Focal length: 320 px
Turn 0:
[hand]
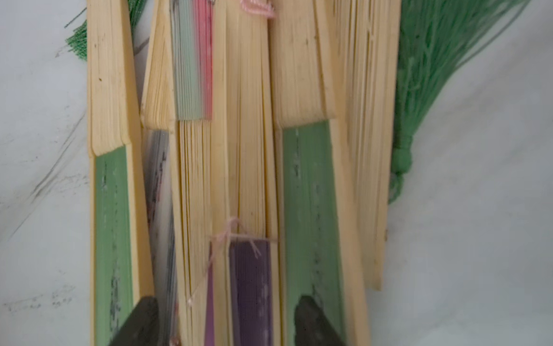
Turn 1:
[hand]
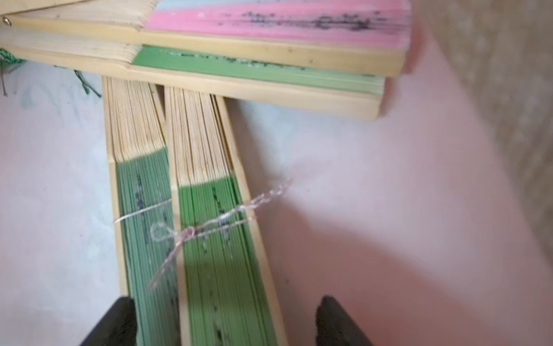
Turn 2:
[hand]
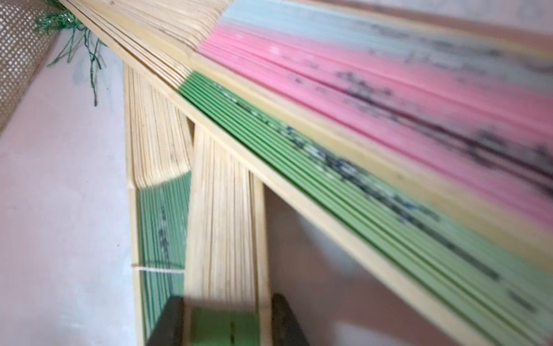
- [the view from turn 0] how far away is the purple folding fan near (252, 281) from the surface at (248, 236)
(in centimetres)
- 1.3 cm
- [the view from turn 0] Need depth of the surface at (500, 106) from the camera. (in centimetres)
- 12.3 cm
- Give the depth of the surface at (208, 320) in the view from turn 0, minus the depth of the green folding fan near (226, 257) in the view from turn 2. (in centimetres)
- 2.5 cm
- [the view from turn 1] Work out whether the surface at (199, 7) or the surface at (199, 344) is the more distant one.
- the surface at (199, 7)
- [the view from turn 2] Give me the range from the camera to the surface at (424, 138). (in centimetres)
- 8.2 cm
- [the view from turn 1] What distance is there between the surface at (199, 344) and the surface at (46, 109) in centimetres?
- 14.7 cm
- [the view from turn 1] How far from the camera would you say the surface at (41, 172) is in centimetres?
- 14.3 cm
